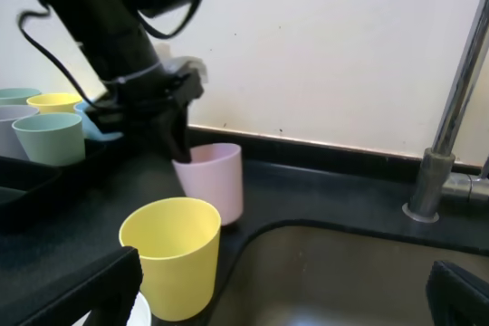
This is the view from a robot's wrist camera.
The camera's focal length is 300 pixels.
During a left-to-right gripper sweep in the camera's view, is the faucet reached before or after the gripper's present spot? After.
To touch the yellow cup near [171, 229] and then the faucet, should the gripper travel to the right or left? Right.
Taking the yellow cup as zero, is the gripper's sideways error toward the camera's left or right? Right.
